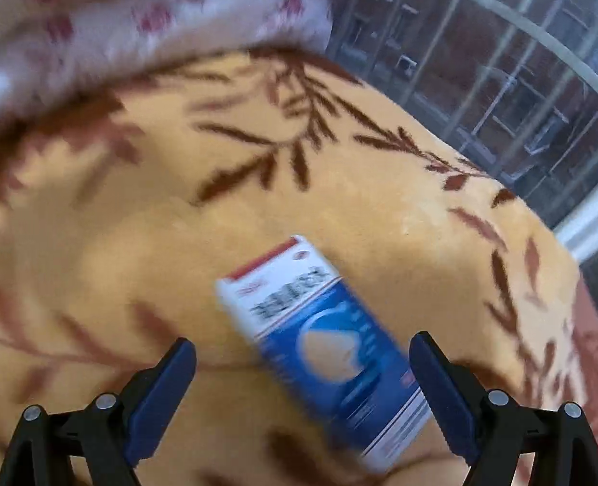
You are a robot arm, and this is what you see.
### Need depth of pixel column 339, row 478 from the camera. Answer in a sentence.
From the viewpoint of this photo, pixel column 339, row 478 is 10.8 cm away.

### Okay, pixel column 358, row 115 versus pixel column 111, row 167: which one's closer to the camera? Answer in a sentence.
When pixel column 358, row 115 and pixel column 111, row 167 are compared by distance to the camera, the closer is pixel column 111, row 167.

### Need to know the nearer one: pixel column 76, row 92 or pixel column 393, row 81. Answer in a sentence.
Between pixel column 393, row 81 and pixel column 76, row 92, the nearer to the camera turns out to be pixel column 76, row 92.

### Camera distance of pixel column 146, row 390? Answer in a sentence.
Pixel column 146, row 390 has a depth from the camera of 7.1 cm.

